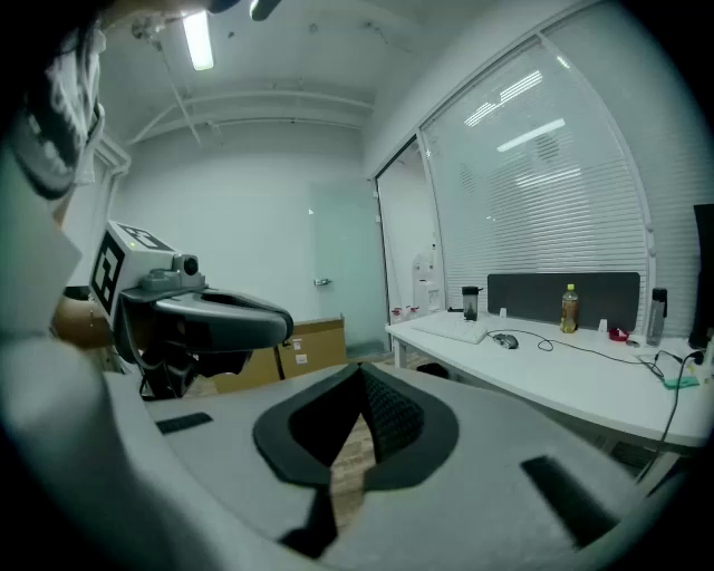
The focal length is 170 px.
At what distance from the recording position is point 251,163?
1.75 meters

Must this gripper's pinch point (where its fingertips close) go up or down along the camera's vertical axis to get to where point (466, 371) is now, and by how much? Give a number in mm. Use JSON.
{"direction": "down", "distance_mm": 248}

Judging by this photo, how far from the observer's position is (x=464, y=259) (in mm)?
1069

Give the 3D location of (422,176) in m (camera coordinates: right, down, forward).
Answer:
(1.143, -1.857, 2.628)

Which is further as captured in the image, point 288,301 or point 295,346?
point 288,301

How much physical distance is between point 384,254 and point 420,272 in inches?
30.80

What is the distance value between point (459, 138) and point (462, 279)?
105.4cm

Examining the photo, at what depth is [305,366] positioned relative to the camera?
1560mm

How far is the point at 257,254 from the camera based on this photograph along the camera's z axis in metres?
1.82

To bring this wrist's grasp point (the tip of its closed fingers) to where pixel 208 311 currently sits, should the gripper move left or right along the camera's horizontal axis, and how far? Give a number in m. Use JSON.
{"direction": "left", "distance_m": 0.094}

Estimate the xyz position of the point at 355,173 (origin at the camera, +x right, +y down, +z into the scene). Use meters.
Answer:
(-0.045, -1.518, 2.149)

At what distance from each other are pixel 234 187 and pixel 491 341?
9.230ft

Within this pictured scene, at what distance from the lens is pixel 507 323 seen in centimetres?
69.8

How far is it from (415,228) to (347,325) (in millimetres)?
1865

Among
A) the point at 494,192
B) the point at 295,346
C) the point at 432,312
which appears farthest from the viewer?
the point at 432,312

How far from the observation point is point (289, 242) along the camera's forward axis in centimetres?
192.7

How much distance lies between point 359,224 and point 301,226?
731 millimetres

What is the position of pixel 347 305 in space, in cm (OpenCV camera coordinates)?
(-13.8, 31.3, 208.8)

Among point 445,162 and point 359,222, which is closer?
point 445,162

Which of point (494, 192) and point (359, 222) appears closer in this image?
point (494, 192)

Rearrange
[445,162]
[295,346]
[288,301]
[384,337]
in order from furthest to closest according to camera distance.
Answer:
[384,337] → [288,301] → [295,346] → [445,162]

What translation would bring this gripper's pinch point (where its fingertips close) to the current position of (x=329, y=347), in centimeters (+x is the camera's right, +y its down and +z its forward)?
(-29.0, 64.0, 153.7)

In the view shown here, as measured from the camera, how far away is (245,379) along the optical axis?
53.68 inches

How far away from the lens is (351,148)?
2147mm

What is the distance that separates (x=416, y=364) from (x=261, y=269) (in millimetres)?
2095

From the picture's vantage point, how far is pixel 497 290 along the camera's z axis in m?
0.83

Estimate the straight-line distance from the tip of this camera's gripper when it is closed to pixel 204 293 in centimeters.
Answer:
14.7
